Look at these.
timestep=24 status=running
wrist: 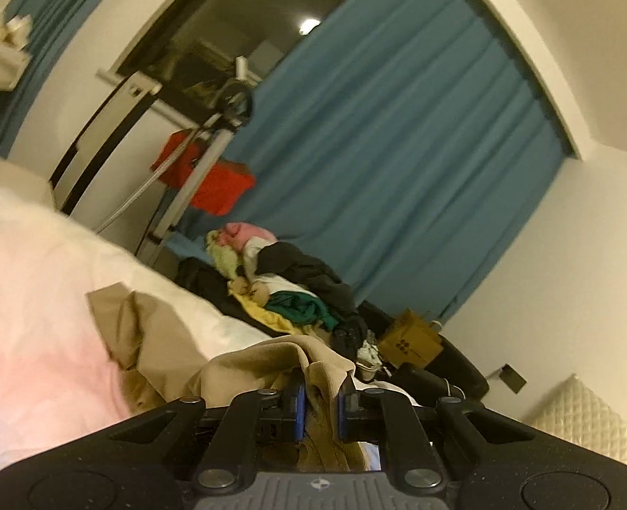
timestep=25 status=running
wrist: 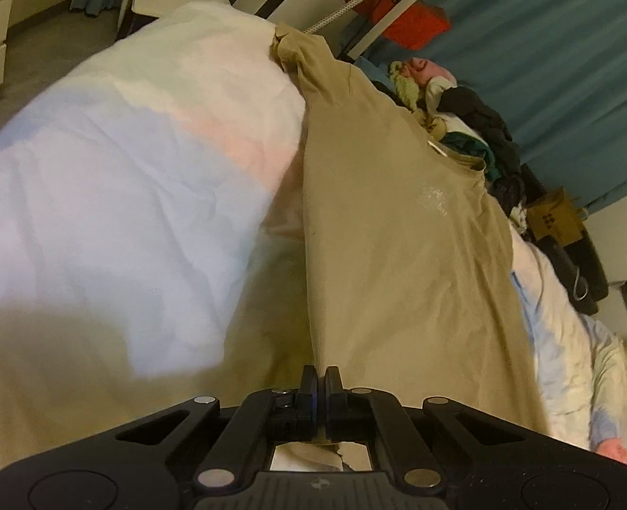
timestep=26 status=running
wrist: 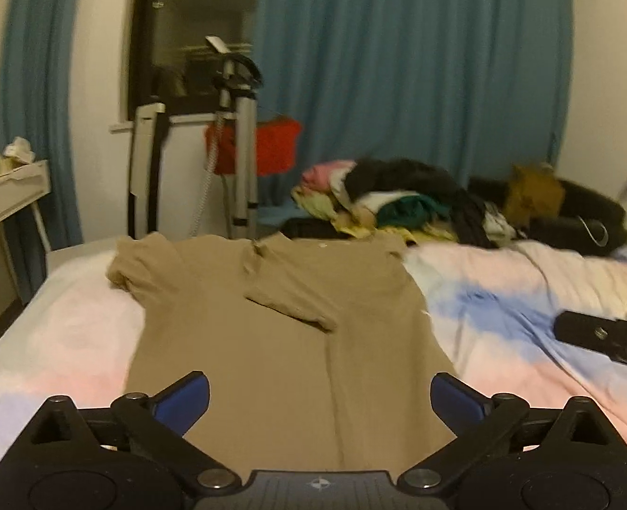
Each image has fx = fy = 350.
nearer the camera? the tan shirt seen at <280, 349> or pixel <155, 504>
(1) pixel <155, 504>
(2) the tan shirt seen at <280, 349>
(1) pixel <155, 504>
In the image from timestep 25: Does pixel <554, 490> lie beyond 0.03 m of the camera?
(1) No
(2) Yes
(2) Yes
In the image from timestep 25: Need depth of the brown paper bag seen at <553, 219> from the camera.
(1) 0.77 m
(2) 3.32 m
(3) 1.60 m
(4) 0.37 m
(3) 1.60 m
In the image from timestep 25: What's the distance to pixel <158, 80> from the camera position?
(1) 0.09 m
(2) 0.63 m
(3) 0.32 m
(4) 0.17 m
(3) 0.32 m
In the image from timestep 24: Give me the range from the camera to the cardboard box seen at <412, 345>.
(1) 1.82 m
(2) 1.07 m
(1) 1.82 m
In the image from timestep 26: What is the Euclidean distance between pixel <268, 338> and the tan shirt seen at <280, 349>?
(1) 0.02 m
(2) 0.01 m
(1) 0.02 m
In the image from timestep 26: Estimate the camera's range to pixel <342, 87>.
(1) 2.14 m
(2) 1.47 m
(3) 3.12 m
(2) 1.47 m
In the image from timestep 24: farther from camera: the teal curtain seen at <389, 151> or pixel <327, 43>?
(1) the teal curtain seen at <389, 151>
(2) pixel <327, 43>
(1) the teal curtain seen at <389, 151>
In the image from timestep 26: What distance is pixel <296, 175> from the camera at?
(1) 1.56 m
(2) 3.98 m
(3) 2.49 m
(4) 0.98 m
(1) 1.56 m
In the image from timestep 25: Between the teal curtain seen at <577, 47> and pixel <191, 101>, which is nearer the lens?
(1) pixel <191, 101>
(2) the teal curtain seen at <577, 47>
(1) pixel <191, 101>
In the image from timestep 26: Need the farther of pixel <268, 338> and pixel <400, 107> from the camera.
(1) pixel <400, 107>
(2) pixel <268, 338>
(1) pixel <400, 107>
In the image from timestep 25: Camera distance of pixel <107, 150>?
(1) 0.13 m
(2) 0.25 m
(2) 0.25 m
